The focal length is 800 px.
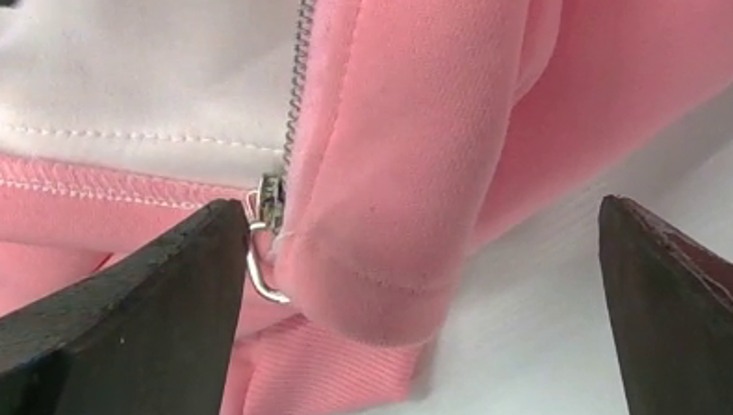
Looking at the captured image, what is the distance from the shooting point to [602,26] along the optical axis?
0.559ft

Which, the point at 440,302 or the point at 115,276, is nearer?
the point at 115,276

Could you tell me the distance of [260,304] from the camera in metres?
0.227

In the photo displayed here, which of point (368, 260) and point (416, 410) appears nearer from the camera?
point (368, 260)

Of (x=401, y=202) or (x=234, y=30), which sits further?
(x=234, y=30)

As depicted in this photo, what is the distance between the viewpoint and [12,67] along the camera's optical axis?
21.3 cm

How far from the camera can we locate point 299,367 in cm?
25.6

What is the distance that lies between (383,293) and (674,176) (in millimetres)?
100

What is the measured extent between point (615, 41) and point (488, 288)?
0.320ft

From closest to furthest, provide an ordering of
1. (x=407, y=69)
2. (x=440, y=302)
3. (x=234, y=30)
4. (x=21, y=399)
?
(x=21, y=399), (x=407, y=69), (x=440, y=302), (x=234, y=30)

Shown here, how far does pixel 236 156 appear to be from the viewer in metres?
0.194

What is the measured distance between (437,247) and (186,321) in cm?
6.3

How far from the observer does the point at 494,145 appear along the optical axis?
15.8 cm

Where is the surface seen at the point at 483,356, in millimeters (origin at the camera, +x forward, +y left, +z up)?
(249, -36, -45)

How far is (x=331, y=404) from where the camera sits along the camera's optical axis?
25.8cm

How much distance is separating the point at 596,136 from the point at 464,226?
4.3 cm

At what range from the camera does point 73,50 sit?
0.208 meters

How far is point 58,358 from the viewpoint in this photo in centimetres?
8.1

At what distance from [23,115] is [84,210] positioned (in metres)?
0.030

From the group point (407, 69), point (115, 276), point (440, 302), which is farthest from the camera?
point (440, 302)

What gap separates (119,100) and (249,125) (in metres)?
0.036

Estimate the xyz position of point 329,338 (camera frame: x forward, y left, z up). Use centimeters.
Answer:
(25.2, 1.1, -3.9)

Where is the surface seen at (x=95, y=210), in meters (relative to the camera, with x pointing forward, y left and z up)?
(0.207, 0.067, 0.000)
